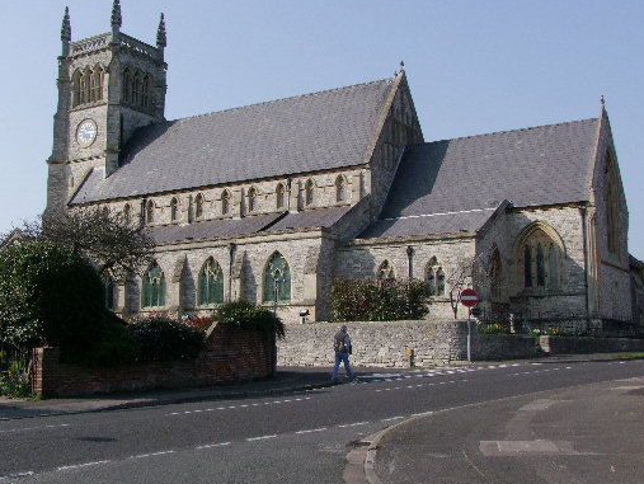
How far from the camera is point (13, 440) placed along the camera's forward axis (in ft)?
39.7

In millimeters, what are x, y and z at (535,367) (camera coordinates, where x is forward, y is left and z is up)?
(26699, -6862, -4043)

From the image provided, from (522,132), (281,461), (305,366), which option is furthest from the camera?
(522,132)

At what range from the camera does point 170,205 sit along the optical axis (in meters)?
51.9

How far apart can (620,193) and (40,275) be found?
37.2 metres

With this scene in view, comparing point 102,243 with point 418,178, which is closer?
point 102,243

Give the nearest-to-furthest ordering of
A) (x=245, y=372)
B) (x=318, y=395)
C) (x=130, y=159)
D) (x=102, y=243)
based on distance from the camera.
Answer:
(x=318, y=395) < (x=245, y=372) < (x=102, y=243) < (x=130, y=159)

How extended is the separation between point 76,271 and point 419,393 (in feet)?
29.9

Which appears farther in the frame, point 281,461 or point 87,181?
point 87,181

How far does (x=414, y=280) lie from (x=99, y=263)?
16085 millimetres

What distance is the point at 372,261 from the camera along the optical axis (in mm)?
42006

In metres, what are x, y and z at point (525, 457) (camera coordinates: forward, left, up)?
(9.88, -2.41, -2.57)

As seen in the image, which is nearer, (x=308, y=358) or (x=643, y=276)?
(x=308, y=358)

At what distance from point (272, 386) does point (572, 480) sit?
14.4 m

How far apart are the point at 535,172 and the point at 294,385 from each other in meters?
25.7

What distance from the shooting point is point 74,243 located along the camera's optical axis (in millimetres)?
37173

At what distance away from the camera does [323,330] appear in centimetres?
3136

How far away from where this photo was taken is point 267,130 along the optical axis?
52.0 meters

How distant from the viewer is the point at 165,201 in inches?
2053

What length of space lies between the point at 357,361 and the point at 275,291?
13.1 m

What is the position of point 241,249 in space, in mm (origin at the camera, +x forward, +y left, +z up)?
(44511, 4327, -412)

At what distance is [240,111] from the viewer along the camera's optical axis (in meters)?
55.2

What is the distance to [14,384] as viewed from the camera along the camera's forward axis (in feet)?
63.4
